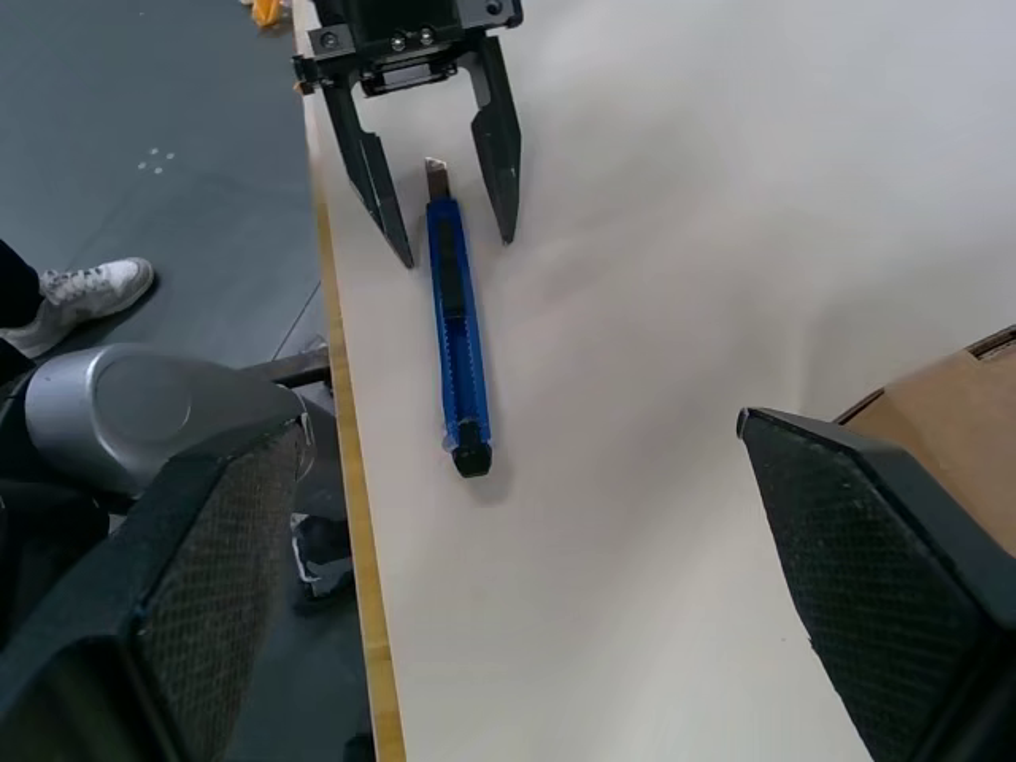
* **the blue cutter located at (464, 389) width:** 1.4 centimeters
* **the blue cutter located at (464, 389) depth from viewpoint:** 21.5 centimeters
